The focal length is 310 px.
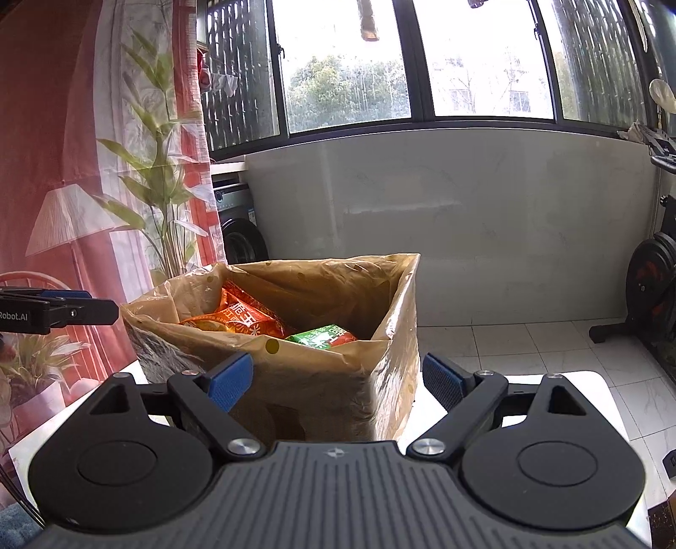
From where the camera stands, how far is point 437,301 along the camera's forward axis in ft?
5.178

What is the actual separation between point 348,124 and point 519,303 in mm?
1296

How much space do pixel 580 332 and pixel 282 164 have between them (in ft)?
5.891

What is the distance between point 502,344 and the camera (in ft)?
4.401

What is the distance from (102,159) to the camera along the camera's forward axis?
54.9 centimetres

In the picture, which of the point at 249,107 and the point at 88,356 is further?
the point at 249,107

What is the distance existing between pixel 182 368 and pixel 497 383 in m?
0.271

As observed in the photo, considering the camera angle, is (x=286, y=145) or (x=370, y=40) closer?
(x=370, y=40)

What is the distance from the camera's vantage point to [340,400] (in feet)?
0.664

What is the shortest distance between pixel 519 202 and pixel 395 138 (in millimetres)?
664

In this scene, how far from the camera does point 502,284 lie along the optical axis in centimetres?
144.7

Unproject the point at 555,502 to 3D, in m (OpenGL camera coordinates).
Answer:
(0.037, -0.038, -0.033)

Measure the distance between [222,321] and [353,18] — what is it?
1.730 metres

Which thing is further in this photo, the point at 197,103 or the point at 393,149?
the point at 393,149

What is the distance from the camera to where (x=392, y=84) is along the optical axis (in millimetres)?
1382

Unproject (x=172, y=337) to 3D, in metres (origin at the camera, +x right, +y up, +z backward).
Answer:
(-0.147, -0.053, -0.255)

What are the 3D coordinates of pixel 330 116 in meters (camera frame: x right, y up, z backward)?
(-0.029, 0.865, -1.525)

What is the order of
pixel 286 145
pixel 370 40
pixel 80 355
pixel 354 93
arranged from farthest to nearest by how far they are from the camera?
pixel 286 145 → pixel 354 93 → pixel 370 40 → pixel 80 355

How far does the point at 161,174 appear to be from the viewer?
722 millimetres

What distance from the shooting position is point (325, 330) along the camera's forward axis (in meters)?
0.343

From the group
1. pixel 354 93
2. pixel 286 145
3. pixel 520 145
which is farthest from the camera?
pixel 286 145

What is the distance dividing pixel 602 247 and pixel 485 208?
0.723 metres

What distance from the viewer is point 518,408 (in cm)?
7.9
